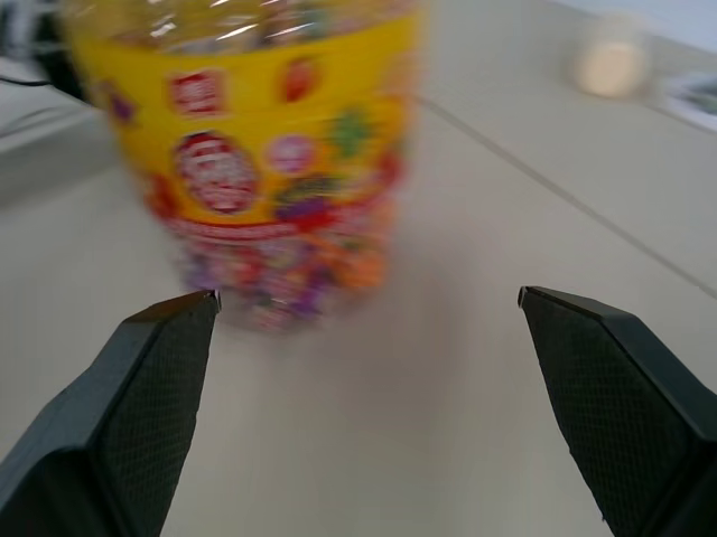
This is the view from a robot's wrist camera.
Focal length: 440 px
which farther the point at (202, 229) or the point at (197, 153): point at (202, 229)
the point at (213, 273) depth estimate (inches): 8.0
depth of the point at (191, 322) (inches): 3.4
